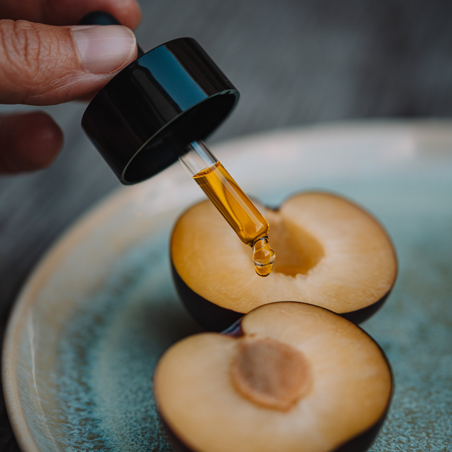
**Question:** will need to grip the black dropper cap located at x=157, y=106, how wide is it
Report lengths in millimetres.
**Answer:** about 24 millimeters

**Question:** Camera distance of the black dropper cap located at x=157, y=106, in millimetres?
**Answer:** about 114 millimeters

